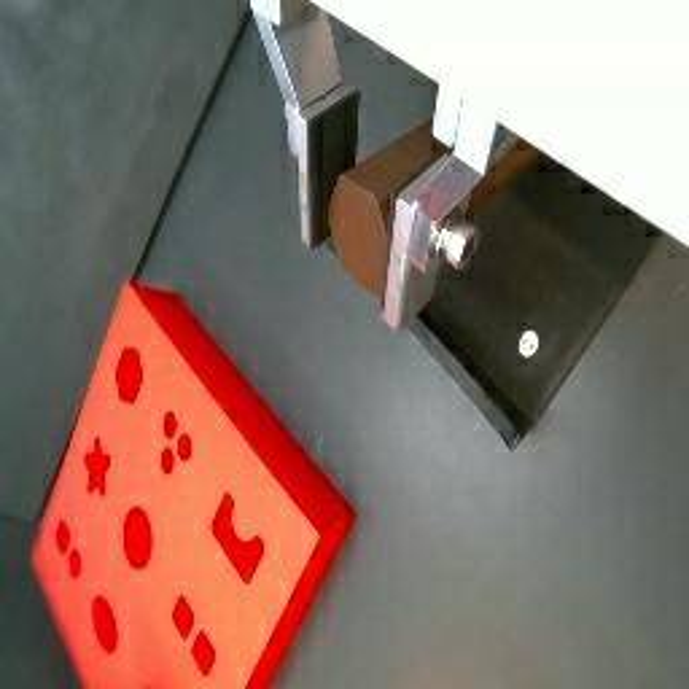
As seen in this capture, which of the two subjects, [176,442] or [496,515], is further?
[176,442]

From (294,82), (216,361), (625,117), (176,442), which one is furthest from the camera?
(216,361)

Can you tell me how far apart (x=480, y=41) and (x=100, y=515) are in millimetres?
381

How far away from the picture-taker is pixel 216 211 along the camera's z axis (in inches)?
14.48

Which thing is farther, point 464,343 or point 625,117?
point 464,343

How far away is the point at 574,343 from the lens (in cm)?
22.5

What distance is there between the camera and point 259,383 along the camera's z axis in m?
0.336

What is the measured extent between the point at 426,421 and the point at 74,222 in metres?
0.340

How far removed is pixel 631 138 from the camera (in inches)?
2.34

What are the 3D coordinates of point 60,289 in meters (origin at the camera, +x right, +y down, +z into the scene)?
(-0.264, -0.042, 0.400)

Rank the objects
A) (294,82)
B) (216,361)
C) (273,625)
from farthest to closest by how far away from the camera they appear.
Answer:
(216,361), (273,625), (294,82)

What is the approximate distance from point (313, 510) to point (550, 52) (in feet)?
0.764

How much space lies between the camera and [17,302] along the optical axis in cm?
39.7

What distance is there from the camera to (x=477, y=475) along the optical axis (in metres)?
0.253

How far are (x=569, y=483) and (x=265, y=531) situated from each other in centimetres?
17.9

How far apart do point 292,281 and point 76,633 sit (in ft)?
0.957

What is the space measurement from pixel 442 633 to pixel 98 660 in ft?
0.911

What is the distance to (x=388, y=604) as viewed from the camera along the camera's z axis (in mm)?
276

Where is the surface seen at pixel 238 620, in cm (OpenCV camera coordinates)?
(-6.4, 13.3, 27.2)

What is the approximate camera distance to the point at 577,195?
0.219 metres

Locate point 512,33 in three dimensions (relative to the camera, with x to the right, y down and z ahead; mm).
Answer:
(28, -37, 66)

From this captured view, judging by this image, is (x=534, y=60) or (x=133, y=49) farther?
(x=133, y=49)

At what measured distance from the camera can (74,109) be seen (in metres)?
0.353
